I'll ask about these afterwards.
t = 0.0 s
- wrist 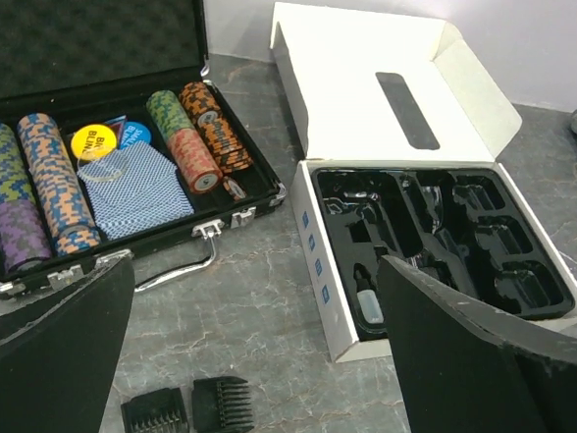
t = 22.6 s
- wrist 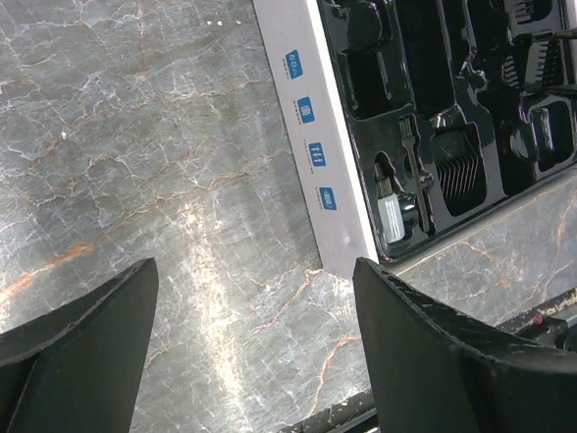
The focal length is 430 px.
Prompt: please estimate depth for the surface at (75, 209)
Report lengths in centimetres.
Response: 23.4

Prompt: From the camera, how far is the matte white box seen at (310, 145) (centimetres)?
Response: 27.5

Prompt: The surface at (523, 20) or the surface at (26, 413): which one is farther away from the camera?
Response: surface at (523, 20)

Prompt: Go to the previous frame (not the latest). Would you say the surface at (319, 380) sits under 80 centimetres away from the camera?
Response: Yes

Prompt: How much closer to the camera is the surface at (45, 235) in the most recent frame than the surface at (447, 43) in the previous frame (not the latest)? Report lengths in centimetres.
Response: 42.1

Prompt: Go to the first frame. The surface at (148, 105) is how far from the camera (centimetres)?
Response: 50.3

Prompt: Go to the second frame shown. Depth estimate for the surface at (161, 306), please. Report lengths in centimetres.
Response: 26.2

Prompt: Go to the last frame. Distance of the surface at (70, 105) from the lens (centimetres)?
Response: 23.0

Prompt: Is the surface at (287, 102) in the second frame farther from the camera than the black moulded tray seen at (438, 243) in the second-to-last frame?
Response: No

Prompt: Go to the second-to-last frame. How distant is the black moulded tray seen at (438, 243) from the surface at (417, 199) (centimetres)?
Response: 6.1

